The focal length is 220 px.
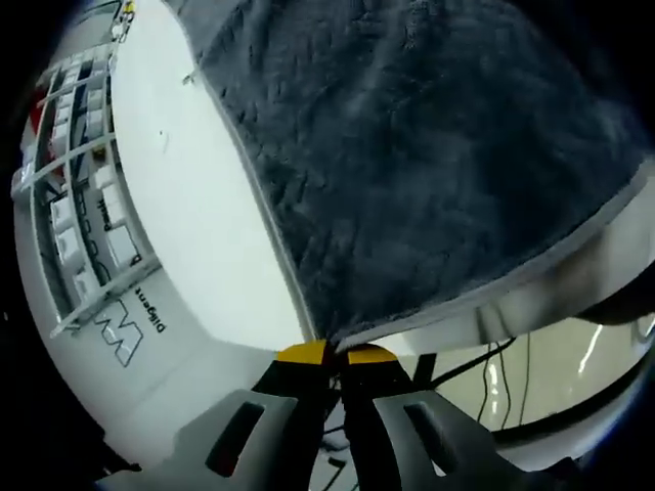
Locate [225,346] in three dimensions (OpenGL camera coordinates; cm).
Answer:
(-117.0, -111.2, -201.7)

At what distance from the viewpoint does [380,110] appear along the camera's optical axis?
0.12m

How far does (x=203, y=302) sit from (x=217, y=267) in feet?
0.86

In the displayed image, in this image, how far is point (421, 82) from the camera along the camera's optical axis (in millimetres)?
101

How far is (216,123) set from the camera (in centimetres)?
20.0

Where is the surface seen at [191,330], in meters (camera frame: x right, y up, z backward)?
(-1.499, -0.916, -1.855)

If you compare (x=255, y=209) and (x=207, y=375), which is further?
(x=207, y=375)

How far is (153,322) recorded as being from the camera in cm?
158.6

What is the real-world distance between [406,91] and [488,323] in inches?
7.92

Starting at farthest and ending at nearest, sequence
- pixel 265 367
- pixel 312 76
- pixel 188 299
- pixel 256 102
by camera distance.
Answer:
pixel 265 367 > pixel 188 299 > pixel 256 102 > pixel 312 76

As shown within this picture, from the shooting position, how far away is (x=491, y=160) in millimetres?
101

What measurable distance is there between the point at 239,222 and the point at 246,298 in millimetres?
155

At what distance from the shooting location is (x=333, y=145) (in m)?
0.15

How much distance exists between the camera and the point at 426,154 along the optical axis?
0.12m

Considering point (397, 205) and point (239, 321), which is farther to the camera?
point (239, 321)

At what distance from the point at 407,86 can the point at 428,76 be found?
1.6 cm

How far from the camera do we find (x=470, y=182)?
113 millimetres

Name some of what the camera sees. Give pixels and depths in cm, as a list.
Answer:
- dark grey fluffy terry towel [409, 164]: 13.0 cm
- white bench [194, 246]: 37.2 cm
